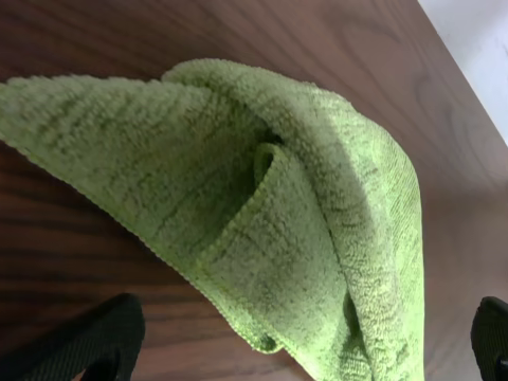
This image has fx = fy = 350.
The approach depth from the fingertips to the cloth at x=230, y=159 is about 4.1 cm.
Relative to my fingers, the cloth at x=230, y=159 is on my left.
